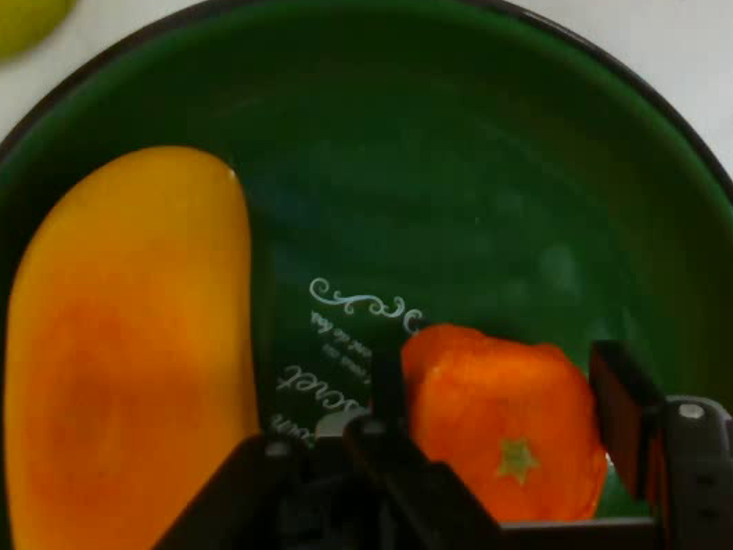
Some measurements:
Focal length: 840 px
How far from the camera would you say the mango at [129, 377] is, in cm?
19.0 centimetres
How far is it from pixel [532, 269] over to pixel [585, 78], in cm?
5.4 centimetres
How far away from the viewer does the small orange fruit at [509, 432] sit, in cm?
17.7 centimetres
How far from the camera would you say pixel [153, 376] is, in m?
0.190 metres
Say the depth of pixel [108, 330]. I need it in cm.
19.1 centimetres
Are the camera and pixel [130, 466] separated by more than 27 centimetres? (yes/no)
No
